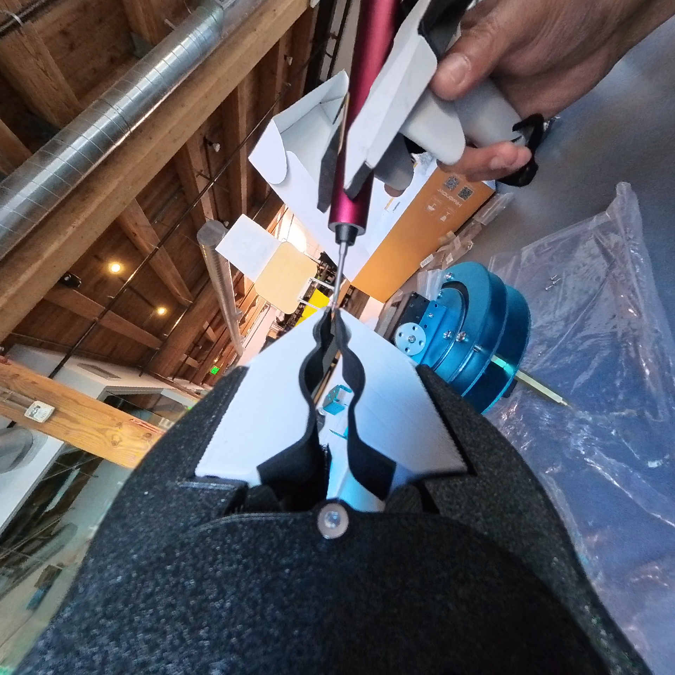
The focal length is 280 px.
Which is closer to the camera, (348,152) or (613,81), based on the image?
(348,152)

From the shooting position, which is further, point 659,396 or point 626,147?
point 626,147

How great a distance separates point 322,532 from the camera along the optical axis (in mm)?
51

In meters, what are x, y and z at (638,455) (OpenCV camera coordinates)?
(0.130, 0.051, 0.122)

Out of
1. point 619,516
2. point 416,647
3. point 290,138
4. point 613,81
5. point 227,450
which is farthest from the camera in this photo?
point 290,138

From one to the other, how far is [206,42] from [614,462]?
3880 mm

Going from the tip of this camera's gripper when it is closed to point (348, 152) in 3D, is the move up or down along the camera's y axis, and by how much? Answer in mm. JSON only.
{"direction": "up", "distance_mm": 69}

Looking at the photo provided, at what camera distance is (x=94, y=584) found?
0.05 metres

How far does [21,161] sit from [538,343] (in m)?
3.35

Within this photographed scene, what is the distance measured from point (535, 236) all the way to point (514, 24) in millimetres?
171

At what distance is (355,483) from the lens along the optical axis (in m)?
0.33

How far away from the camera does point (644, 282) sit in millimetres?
155

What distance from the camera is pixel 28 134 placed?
2279mm

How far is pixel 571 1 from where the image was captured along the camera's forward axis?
5.38 inches

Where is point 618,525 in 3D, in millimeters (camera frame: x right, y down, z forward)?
(115, 77, 116)

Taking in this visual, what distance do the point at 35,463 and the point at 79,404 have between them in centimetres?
192.1

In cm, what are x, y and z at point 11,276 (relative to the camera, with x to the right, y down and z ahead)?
(-245.4, -45.9, 213.1)

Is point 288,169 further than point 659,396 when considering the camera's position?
Yes

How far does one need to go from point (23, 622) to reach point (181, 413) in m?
2.49

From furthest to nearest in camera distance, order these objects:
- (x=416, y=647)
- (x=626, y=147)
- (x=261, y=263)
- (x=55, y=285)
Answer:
(x=55, y=285) > (x=261, y=263) > (x=626, y=147) > (x=416, y=647)

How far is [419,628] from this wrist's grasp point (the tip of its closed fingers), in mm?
126

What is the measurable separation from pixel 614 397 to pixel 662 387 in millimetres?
18

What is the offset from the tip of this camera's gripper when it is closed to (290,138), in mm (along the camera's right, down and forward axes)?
(-93, -375, 402)

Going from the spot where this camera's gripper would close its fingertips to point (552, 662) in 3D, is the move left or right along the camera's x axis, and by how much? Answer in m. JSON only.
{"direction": "right", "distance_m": 0.028}

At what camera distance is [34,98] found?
2.01 m

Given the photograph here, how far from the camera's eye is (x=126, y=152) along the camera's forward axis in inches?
99.58

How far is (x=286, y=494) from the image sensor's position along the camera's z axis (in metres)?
0.07
